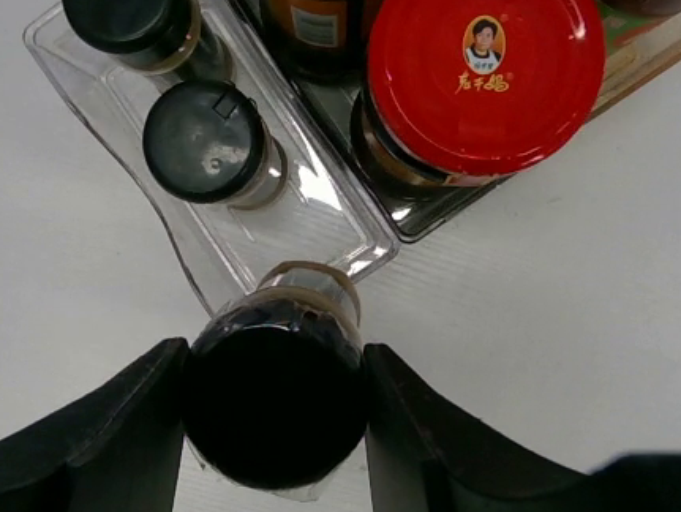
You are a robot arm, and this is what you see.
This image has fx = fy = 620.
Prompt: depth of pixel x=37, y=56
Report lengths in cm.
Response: approximately 25 cm

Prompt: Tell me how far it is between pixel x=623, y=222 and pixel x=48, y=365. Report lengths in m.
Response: approximately 0.30 m

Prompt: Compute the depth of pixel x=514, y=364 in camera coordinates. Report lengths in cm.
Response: approximately 32 cm

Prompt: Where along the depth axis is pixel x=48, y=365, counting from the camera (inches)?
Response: approximately 12 in

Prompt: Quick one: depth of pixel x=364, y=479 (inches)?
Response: approximately 12 in

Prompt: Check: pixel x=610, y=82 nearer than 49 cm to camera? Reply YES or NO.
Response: YES

